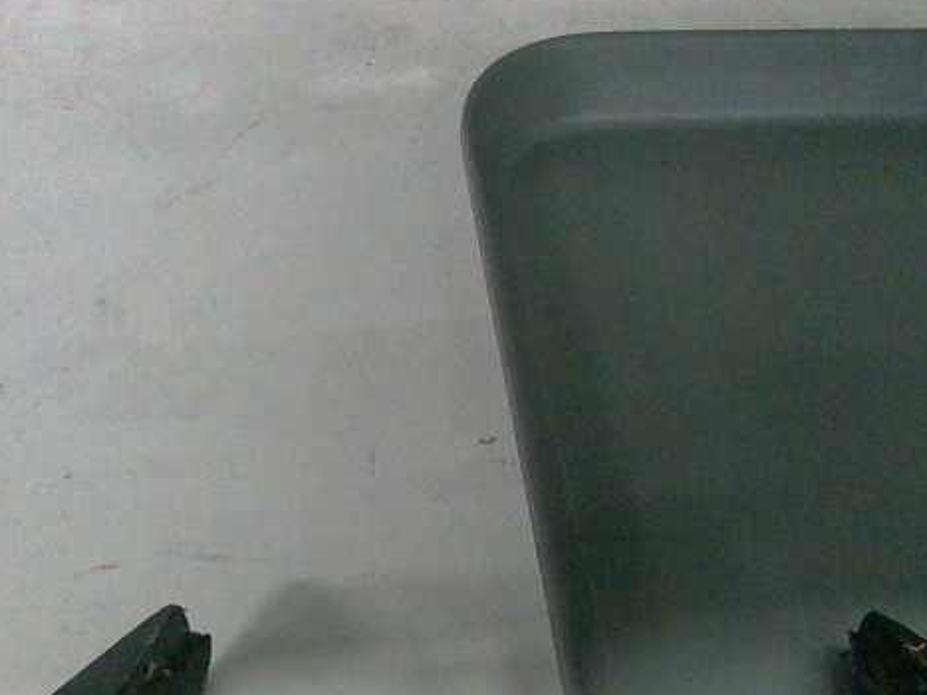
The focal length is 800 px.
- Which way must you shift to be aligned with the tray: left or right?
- right
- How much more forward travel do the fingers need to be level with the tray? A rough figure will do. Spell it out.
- seventy-six millimetres
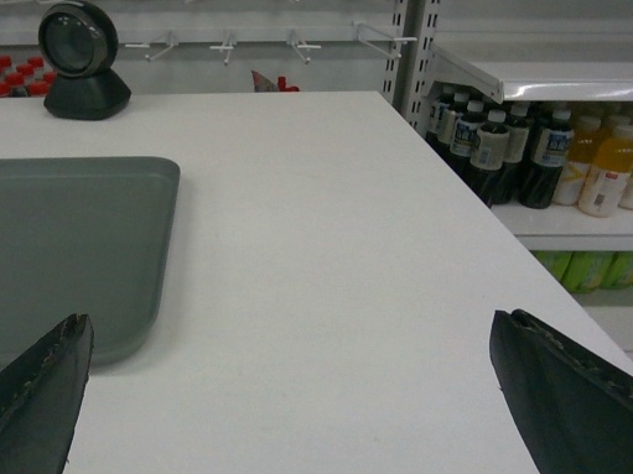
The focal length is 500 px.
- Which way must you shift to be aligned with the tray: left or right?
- left
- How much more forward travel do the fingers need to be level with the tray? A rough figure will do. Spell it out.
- two hundred seventy-one millimetres
